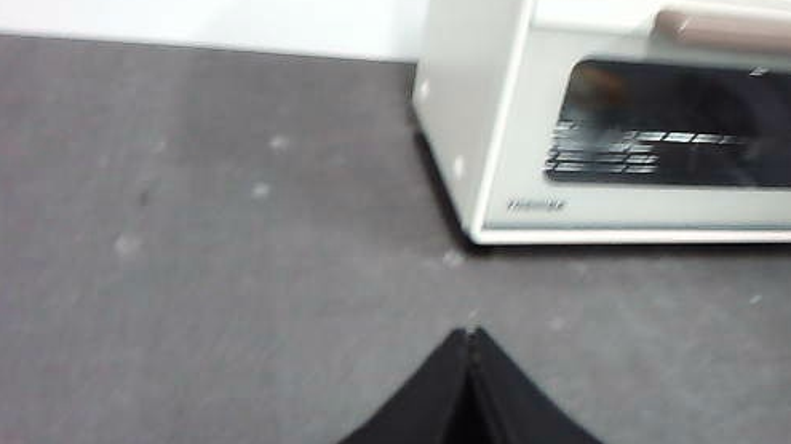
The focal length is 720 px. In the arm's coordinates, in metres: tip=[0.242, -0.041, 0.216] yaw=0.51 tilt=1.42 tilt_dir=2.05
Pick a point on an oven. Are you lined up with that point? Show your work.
Oven: pixel (695, 117)
Where the gripper would land, going straight down: below the image
Offset right in the image ≈ 0.159 m
Offset up in the image ≈ 0.339 m
Image right, in the arm's axes = (cos(yaw), sin(yaw)) = (cos(0.51), sin(0.51)) = (0.873, 0.488)
Image up, in the arm's axes = (-sin(yaw), cos(yaw)) = (-0.488, 0.873)
Move = offset right × image right + offset up × image up = 0.159 × (0.873, 0.488) + 0.339 × (-0.488, 0.873) = (-0.027, 0.374) m
Goal = tip + move = (0.242, -0.041) + (-0.027, 0.374) = (0.215, 0.333) m
Length of the move = √((-0.027)² + 0.374²) = 0.375 m
Lined up (within 0.02 m)? 0.375 ≥ 0.02, so no
